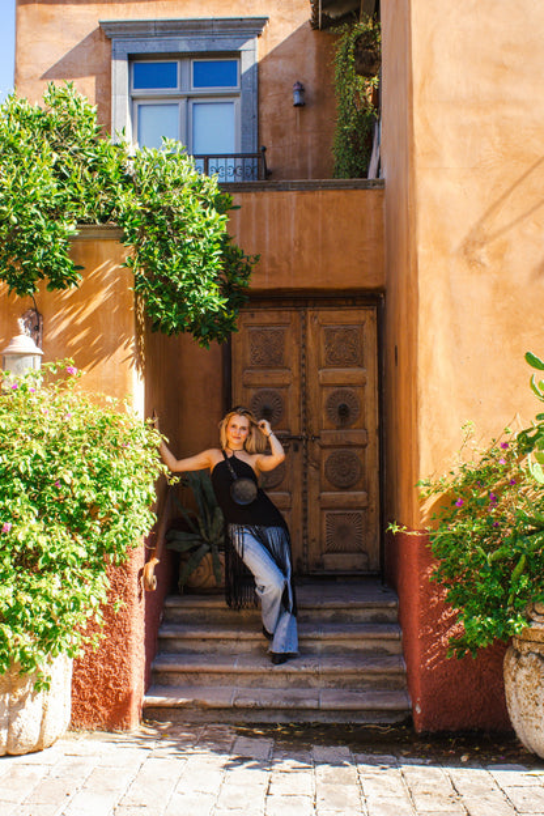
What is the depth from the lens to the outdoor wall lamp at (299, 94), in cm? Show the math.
Edges: (298, 81), (299, 107)
Real span across the line of sight ≈ 33.1 cm
Span in the image = sqrt((299 - 298)^2 + (107 - 81)^2) = 26 px
Focal length ≈ 790 px
Depth = focal length * real span / span in the image = 790 * 33.1 / 26 = 1005.7 cm
